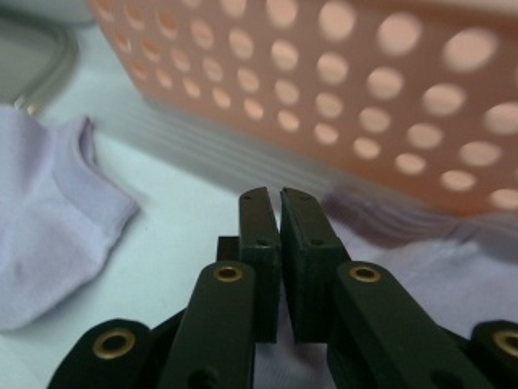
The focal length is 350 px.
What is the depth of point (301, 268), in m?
0.076
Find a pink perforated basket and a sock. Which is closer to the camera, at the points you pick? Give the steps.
Pink perforated basket: pixel (421, 93), depth ≈ 8.9 cm
Sock: pixel (16, 214), depth ≈ 14.9 cm
Depths: 8.9 < 14.9
Closer: pink perforated basket
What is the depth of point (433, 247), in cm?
9.8
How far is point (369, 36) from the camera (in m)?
0.083
